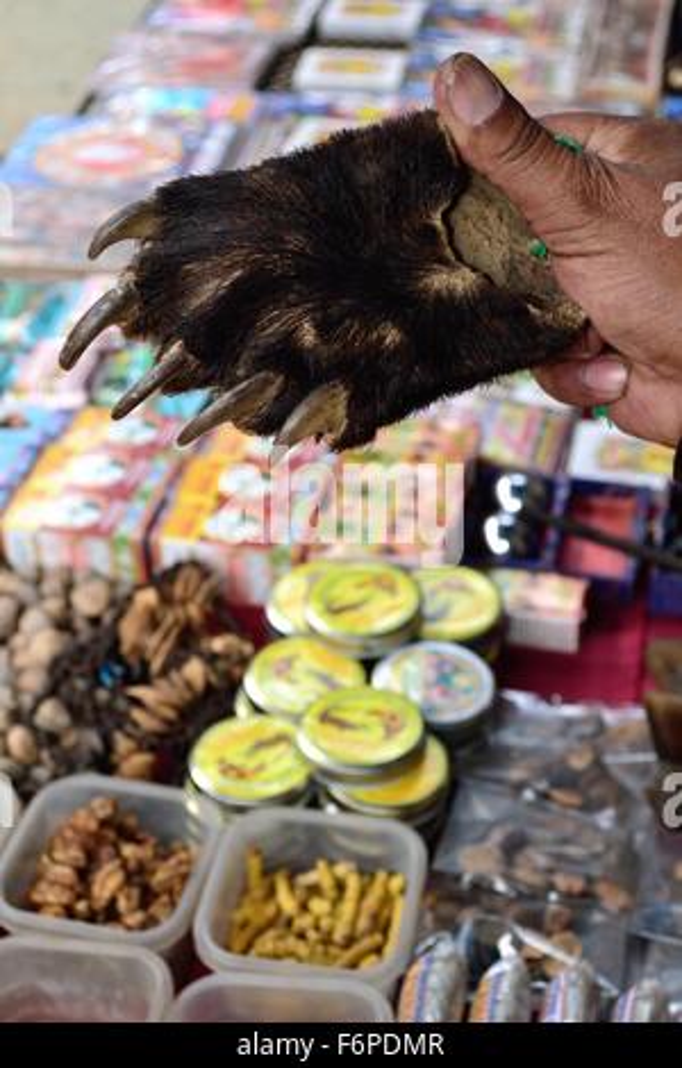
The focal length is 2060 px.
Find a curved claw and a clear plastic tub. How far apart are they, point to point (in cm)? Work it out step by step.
Curved claw: at (235, 405), depth: about 69.3 cm
Clear plastic tub: at (298, 855), depth: about 110.9 cm
Gap in the image plane: about 21.7 cm
Depth gap = 110.9 - 69.3 = 41.6 cm
Straight-line distance = sqrt(gap in the image plane^2 + depth gap^2) = sqrt(21.7^2 + 41.6^2) = 46.9 cm
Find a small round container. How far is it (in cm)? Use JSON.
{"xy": [298, 676], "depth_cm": 118.0}
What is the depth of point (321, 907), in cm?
107.1
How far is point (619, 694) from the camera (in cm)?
123.7
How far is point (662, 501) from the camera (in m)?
1.309
